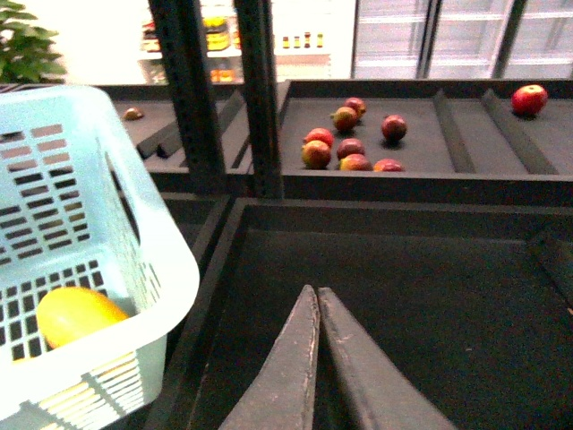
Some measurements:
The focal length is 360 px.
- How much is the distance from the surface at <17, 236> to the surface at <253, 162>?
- 45.9 centimeters
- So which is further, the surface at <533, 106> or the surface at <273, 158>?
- the surface at <533, 106>
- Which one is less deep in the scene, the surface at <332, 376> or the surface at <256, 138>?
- the surface at <332, 376>
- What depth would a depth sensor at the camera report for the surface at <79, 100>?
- 32.2 centimeters
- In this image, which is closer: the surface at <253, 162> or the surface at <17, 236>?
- the surface at <17, 236>
